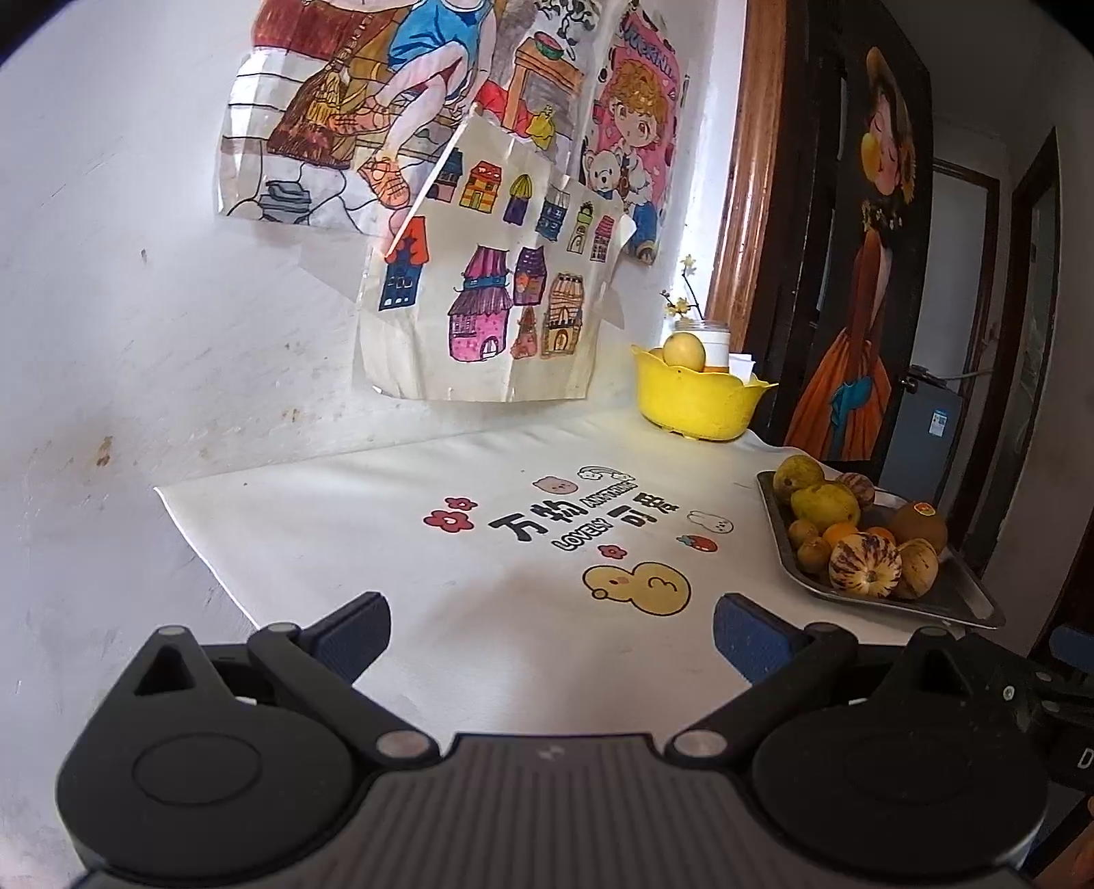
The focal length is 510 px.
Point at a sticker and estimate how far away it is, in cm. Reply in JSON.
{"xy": [655, 587], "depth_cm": 28.7}
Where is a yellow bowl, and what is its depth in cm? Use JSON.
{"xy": [689, 403], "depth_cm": 64.2}
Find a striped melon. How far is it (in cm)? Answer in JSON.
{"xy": [863, 566], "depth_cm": 28.4}
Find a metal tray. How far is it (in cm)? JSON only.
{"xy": [955, 600], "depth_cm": 30.8}
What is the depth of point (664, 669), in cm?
21.5
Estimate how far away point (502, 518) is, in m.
0.340
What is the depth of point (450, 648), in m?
0.204
